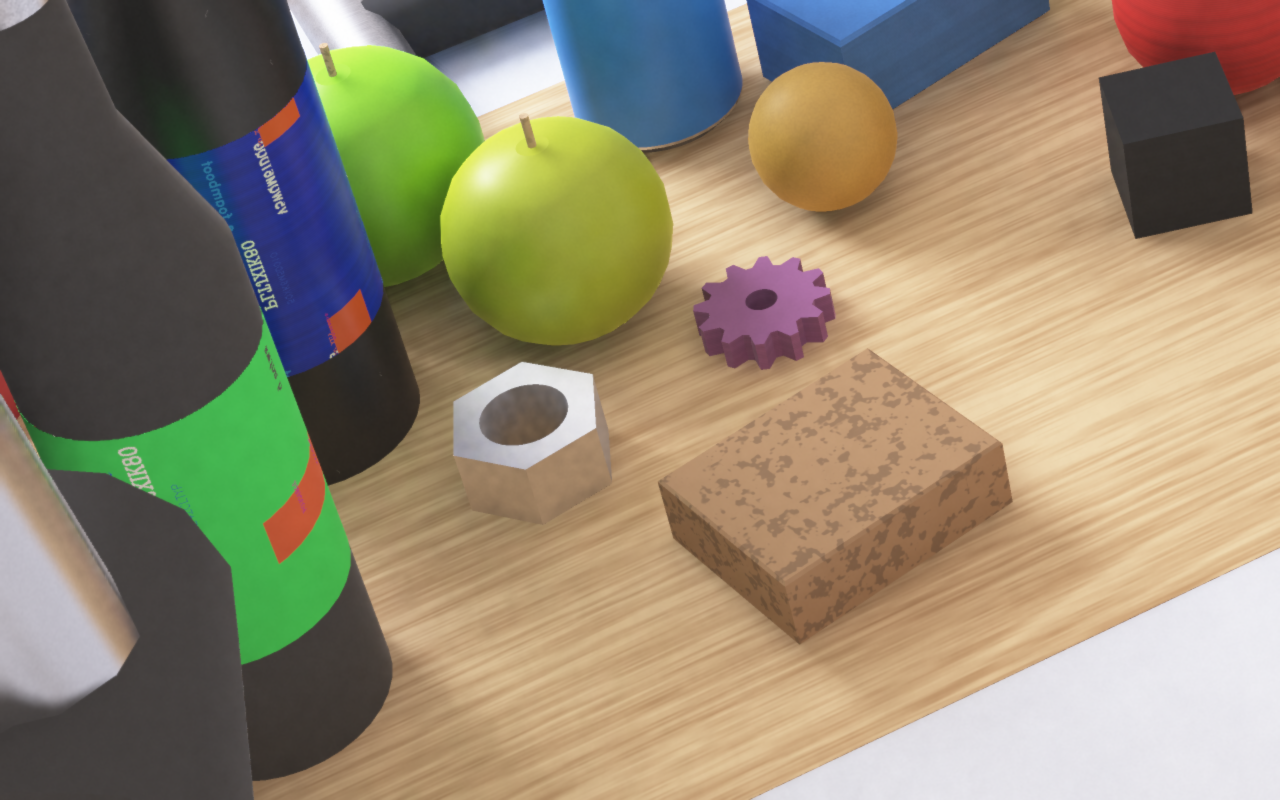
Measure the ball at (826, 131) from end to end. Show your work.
Physical size ≈ 4.2 cm
Edge pixels: (770, 189), (874, 84)
Size in pixels = √((874 − 770)² + (189 − 84)²) = 148 px
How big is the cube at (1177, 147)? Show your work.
Physical size ≈ 4.6 cm
Edge pixels: (1159, 64), (1195, 225)
Size in pixels = √((1195 − 1159)² + (225 − 64)²) = 165 px
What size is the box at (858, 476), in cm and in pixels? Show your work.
Physical size ≈ 7.4 cm
Edge pixels: (714, 572), (956, 411)
Size in pixels = √((956 − 714)² + (572 − 411)²) = 291 px
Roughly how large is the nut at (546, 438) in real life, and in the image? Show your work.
Physical size ≈ 4.1 cm
Edge pixels: (457, 465), (605, 422)
Size in pixels = √((605 − 457)² + (465 − 422)²) = 154 px
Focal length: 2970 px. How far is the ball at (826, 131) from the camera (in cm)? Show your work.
Depth = focal length × physical size / size in pixels = 2970 × 4.2 / 148 = 84.3 cm
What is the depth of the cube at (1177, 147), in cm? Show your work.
Depth = focal length × physical size / size in pixels = 2970 × 4.6 / 165 = 82.8 cm
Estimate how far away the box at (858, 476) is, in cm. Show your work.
Depth = focal length × physical size / size in pixels = 2970 × 7.4 / 291 = 75.5 cm
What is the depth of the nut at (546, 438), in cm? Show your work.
Depth = focal length × physical size / size in pixels = 2970 × 4.1 / 154 = 79.1 cm
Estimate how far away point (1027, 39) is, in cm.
90.7
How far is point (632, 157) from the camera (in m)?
0.818
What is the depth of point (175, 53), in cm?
72.7
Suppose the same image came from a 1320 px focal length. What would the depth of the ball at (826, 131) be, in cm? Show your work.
Depth = focal length × physical size / size in pixels = 1320 × 4.2 / 148 = 37.5 cm
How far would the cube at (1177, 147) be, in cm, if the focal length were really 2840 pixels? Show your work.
Depth = focal length × physical size / size in pixels = 2840 × 4.6 / 165 = 79.2 cm
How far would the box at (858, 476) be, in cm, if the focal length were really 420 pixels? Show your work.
Depth = focal length × physical size / size in pixels = 420 × 7.4 / 291 = 10.7 cm
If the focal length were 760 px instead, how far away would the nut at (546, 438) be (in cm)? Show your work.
Depth = focal length × physical size / size in pixels = 760 × 4.1 / 154 = 20.2 cm
